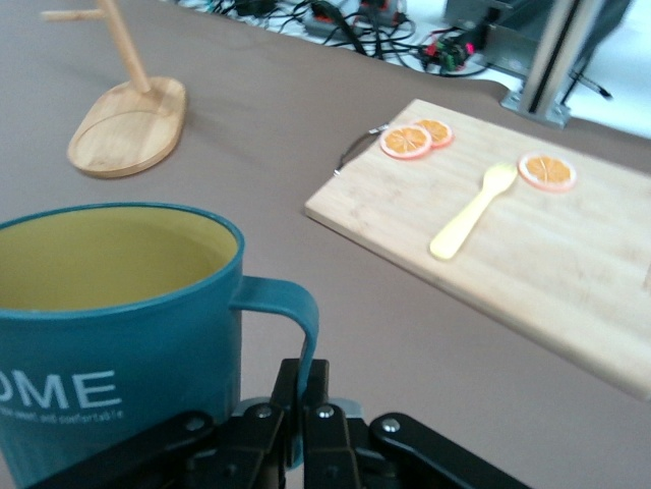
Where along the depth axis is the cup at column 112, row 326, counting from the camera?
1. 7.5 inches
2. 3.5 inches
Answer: 2.
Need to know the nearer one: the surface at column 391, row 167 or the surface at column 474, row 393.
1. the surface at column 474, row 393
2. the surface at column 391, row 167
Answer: 1.
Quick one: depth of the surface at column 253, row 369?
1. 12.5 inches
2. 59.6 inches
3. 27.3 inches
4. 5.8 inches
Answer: 1.
